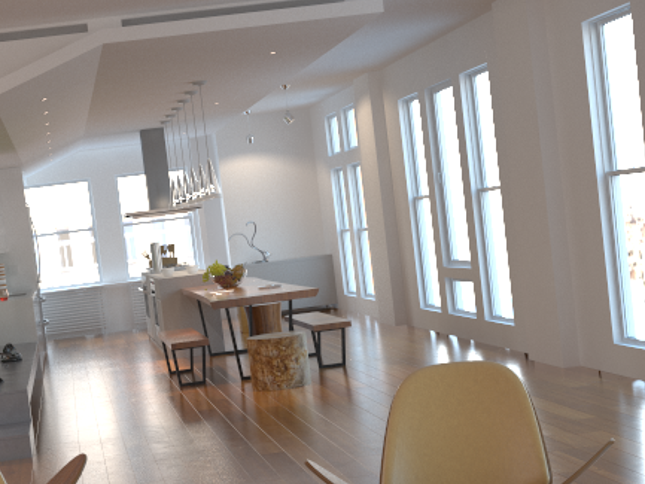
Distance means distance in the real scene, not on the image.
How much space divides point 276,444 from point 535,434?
3411 millimetres

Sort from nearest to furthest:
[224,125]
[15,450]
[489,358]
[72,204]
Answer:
1. [15,450]
2. [489,358]
3. [224,125]
4. [72,204]

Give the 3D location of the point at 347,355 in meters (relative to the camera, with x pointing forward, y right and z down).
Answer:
(11.99, 0.22, 1.02)

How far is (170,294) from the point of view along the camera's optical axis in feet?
44.0

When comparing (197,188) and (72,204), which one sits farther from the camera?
(72,204)

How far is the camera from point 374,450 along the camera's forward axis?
7.17 m

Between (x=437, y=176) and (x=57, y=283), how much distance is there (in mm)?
7214

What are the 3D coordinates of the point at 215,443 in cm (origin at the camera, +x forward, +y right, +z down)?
(794, -65, 122)

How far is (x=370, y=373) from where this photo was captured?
10.5m

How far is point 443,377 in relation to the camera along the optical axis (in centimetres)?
466

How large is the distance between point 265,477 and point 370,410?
1.98 metres

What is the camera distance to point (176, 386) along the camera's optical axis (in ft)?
36.2

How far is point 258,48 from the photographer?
31.4 feet

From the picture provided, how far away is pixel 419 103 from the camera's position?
508 inches

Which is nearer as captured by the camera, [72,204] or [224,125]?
[224,125]

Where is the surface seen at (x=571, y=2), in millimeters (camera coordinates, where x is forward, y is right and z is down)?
(9146, 1624, -1579)

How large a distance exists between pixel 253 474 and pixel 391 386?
9.61 feet

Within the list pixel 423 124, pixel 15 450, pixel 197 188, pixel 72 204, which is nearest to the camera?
pixel 15 450

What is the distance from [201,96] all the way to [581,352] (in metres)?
4.64

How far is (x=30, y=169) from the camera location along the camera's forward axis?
53.8 feet

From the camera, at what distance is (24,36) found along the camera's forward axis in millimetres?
8343

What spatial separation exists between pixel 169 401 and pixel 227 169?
807cm
